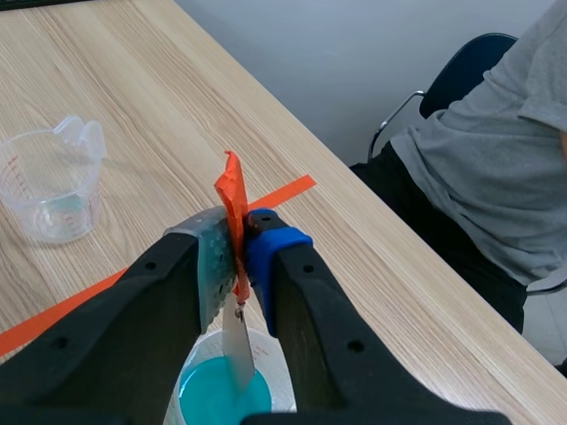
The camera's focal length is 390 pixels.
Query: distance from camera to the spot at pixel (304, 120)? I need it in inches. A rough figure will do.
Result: 43 inches.
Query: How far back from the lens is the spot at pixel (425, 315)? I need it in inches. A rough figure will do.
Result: 18 inches.
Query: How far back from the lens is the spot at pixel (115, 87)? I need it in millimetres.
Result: 551 millimetres.
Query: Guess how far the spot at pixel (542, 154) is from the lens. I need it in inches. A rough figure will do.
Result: 23 inches.
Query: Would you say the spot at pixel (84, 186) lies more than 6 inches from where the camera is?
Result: Yes.
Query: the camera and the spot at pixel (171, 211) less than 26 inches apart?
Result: Yes.
